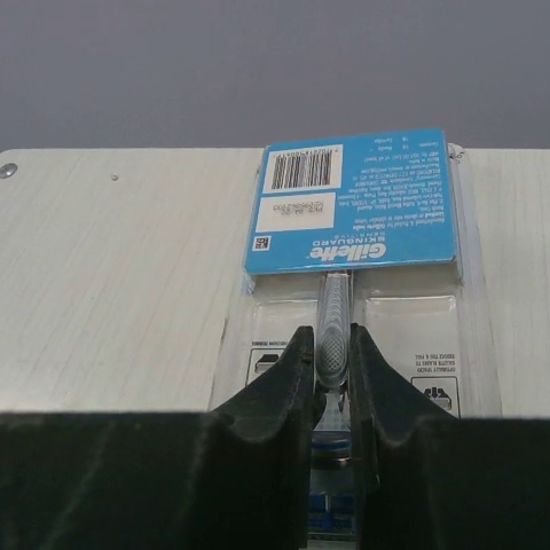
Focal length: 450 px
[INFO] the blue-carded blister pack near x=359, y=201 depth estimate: 18.0cm.
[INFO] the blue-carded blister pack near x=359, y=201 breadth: 8.0cm.
